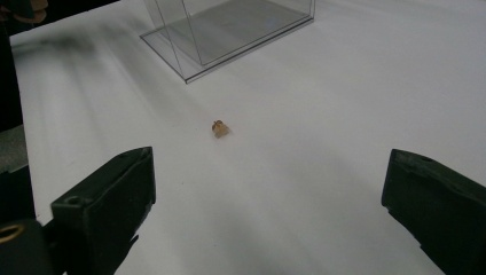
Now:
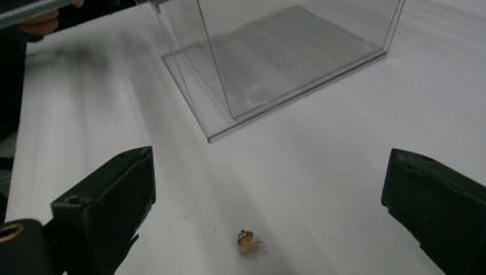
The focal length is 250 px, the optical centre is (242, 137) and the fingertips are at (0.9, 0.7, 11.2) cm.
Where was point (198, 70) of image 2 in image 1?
[173, 40]
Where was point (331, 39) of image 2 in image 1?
[272, 13]
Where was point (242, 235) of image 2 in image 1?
[214, 122]
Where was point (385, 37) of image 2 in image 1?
[309, 7]
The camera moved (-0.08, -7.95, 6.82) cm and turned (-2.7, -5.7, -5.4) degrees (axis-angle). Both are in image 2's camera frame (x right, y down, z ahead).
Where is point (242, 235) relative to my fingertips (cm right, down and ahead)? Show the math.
Match in image 1: (214, 122)
Lens distortion: small
Corrected for the turn = (214, 122) rotated by (2.7, 5.7, 5.4) degrees = (241, 109)
Shift in y = 109 - 235 = -126 px
Pixels from centre = 109 - 137 = -28 px
Depth = (focal length · move down - pixels from centre · move ahead) / shift = (250 · (-7.95) - (-28) · 6.82) / (-126) = (-1987.5 - (-190.96)) / (-126) = -1796.54 / (-126) = 14.3 cm
Right of the camera = (x - centre x) · depth / focal length = (242 - 242) · 14.3 / 250 = 0.0 cm
Down from the camera = (y - centre y) · depth / focal length = (235 - 137) · 14.3 / 250 = 5.6 cm
Offset = (right, down, depth) - fingertips = (0.0, 5.6, 14.3) - (0.9, 0.7, 11.2) = (-0.9, 4.9, 3.1) cm
Would the fingertips close on that exact spot? no
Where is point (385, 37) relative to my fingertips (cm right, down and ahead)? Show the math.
Match in image 1: (309, 7)
Lens distortion: small
Corrected for the turn = (309, 7) rotated by (2.7, 5.7, 5.4) degrees = (352, -5)
Shift in y = -5 - 37 = -42 px
Pixels from centre = -5 - 137 = -142 px
Depth = (focal length · move down - pixels from centre · move ahead) / shift = (250 · (-7.95) - (-142) · 6.82) / (-42) = (-1987.5 - (-968.44)) / (-42) = -1019.06 / (-42) = 24.3 cm
Right of the camera ≈ 14.1 cm
Down from the camera ≈ -9.8 cm
Offset = (right, down, depth) - fingertips = (14.1, -9.8, 24.3) - (0.9, 0.7, 11.2) = (13.2, -10.5, 13.1) cm
Would the fingertips close on that exact spot? no
